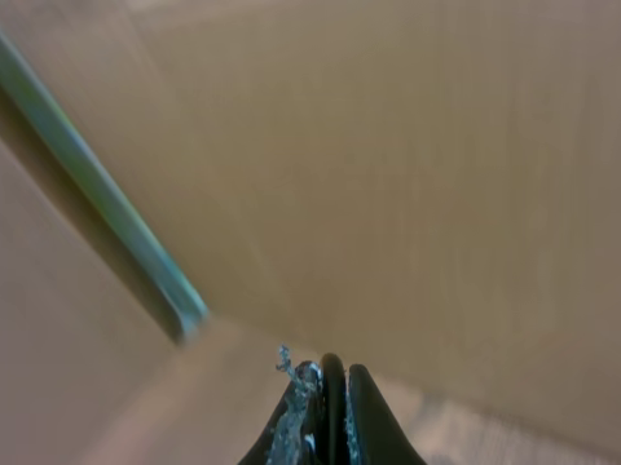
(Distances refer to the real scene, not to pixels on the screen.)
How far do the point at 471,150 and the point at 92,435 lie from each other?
0.598 m

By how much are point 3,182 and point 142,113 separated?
0.648ft

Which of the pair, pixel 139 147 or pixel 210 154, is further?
pixel 139 147

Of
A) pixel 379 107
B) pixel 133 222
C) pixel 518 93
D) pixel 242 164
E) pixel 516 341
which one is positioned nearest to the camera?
pixel 518 93

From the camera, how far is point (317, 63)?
9.64 inches

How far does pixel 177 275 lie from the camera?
639mm

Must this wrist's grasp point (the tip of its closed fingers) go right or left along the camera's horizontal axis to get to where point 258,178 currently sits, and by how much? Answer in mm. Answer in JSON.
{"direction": "left", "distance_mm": 51}

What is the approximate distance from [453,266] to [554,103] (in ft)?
0.466

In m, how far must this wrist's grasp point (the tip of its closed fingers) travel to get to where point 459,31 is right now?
0.170

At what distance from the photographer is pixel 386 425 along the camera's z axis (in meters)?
0.064

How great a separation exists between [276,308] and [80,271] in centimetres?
24.6

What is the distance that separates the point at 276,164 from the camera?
333 millimetres

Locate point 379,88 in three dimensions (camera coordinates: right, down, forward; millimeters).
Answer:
(39, -81, 232)

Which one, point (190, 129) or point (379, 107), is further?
point (190, 129)

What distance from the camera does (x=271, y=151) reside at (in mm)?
325

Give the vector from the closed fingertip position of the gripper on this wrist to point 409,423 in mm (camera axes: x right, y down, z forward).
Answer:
(102, 175, 358)

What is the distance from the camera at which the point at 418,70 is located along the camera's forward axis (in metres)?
0.212

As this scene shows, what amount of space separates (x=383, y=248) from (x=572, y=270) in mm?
134

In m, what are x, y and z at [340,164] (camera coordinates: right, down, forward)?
(0.022, -0.047, 0.292)

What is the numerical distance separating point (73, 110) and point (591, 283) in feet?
1.666

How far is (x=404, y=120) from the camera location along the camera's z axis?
0.237 meters

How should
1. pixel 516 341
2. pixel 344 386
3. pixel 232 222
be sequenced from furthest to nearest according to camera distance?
pixel 232 222, pixel 516 341, pixel 344 386

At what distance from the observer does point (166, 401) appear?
23.75 inches

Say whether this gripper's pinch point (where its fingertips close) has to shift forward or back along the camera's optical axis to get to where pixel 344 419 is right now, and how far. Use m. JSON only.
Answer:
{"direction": "back", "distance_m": 0.019}

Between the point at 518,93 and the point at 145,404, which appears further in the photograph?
the point at 145,404

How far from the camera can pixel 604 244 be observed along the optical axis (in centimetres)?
21.9

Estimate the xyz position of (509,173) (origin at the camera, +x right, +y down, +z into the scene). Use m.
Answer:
(0.109, -0.032, 0.222)
